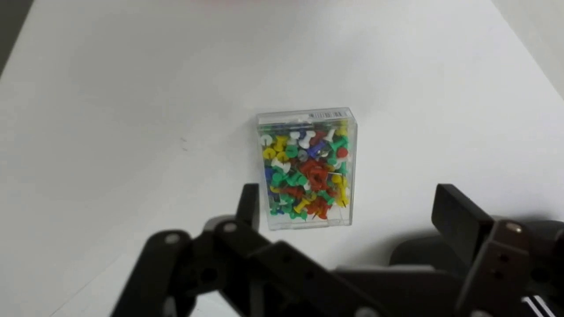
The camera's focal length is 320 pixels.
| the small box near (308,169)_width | 0.066 metres |
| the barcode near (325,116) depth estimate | 0.222 metres |
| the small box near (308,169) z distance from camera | 0.231 metres |
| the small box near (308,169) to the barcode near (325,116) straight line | 0.040 metres |
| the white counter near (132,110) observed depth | 0.227 metres |
